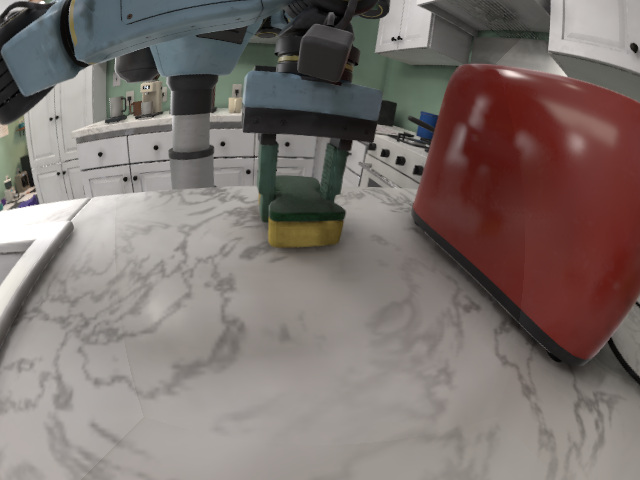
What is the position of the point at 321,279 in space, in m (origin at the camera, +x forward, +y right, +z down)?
(0.187, 0.001, 0.029)

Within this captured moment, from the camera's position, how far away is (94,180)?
1.107 m

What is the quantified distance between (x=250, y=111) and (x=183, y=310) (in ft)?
0.472

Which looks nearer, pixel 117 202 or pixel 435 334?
pixel 435 334

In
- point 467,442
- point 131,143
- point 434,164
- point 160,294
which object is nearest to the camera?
point 467,442

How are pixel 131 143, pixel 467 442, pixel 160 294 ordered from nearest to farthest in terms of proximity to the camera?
pixel 467 442, pixel 160 294, pixel 131 143

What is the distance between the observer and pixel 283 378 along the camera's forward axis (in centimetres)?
11.6

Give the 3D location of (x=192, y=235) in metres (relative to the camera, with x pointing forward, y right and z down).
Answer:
(0.213, -0.113, -0.004)

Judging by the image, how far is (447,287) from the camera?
19.6 centimetres

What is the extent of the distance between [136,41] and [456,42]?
5.247 ft

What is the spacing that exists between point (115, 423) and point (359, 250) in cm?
21.6

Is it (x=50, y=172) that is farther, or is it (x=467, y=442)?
(x=50, y=172)

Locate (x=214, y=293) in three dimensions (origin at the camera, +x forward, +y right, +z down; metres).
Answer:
(0.159, -0.069, 0.035)

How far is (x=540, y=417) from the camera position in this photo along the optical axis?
0.090 meters

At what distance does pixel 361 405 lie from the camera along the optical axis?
0.107 m

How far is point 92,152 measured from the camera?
1.021m

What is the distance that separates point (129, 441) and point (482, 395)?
18.1 cm

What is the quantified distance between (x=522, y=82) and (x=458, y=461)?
9.73 inches

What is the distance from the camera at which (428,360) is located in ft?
0.436

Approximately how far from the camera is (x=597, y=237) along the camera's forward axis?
0.096 meters

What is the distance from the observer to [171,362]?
0.110 metres

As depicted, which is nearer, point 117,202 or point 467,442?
point 467,442

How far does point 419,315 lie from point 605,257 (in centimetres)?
13.7
